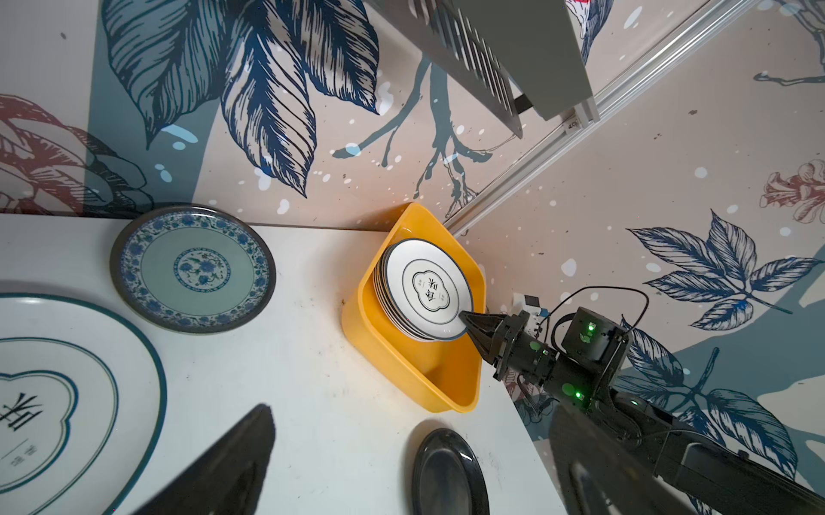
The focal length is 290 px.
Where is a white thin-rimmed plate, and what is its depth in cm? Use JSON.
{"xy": [428, 290], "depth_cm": 53.2}
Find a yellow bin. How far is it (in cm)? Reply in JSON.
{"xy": [414, 371], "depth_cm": 38.1}
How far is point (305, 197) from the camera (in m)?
0.445
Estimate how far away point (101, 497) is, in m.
0.202
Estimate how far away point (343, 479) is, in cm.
32.4
